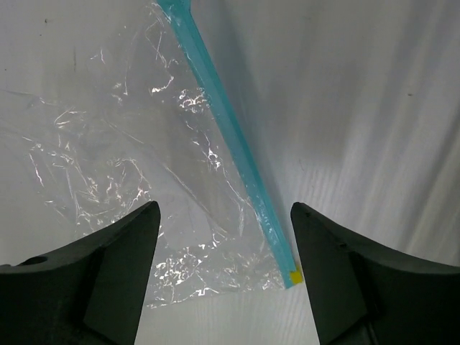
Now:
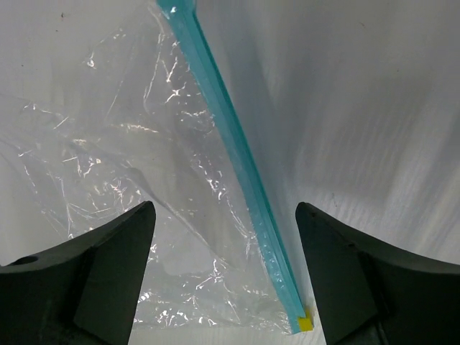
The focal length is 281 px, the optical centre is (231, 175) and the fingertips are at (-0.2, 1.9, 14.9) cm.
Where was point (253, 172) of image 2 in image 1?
[244, 144]
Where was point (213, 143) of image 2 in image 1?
[208, 121]
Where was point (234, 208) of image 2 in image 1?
[230, 179]
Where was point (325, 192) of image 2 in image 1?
[296, 158]
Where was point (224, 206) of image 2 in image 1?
[221, 177]
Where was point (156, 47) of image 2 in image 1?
[156, 39]
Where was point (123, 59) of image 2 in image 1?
[127, 52]
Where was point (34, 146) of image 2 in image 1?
[42, 138]
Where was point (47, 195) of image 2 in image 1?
[54, 186]
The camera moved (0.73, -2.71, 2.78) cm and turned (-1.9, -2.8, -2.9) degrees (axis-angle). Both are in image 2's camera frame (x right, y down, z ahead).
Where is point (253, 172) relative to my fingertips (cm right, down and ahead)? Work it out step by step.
In image 1: (244, 144)
Lens distortion: small
Corrected for the turn = (244, 144) rotated by (1.9, 2.8, 2.9) degrees = (260, 135)
Shift in y = 135 - 172 = -37 px
Pixels from centre = 135 - 175 = -40 px
Depth = (focal length * move down - pixels from centre * move ahead) / shift = (281 * (-2.71) - (-40) * 2.78) / (-37) = (-761.51 - (-111.2)) / (-37) = -650.31 / (-37) = 17.6 cm
Right of the camera = (x - centre x) * depth / focal length = (253 - 231) * 17.6 / 281 = 1.4 cm
Down from the camera = (y - centre y) * depth / focal length = (172 - 175) * 17.6 / 281 = -0.2 cm
Offset = (right, down, depth) - fingertips = (1.4, -0.2, 17.6) - (-0.2, 1.9, 14.9) = (1.6, -2.1, 2.7) cm
Would closing now pinch that exact spot? no
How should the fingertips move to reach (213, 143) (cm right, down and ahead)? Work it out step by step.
In image 1: (208, 121)
Lens distortion: small
Corrected for the turn = (208, 121) rotated by (1.9, 2.8, 2.9) degrees = (225, 111)
Shift in y = 111 - 143 = -32 px
Pixels from centre = 111 - 175 = -64 px
Depth = (focal length * move down - pixels from centre * move ahead) / shift = (281 * (-2.71) - (-64) * 2.78) / (-32) = (-761.51 - (-177.92)) / (-32) = -583.59 / (-32) = 18.2 cm
Right of the camera = (x - centre x) * depth / focal length = (213 - 231) * 18.2 / 281 = -1.2 cm
Down from the camera = (y - centre y) * depth / focal length = (143 - 175) * 18.2 / 281 = -2.1 cm
Offset = (right, down, depth) - fingertips = (-1.2, -2.1, 18.2) - (-0.2, 1.9, 14.9) = (-1.0, -4.0, 3.3) cm
Would closing now pinch that exact spot? no
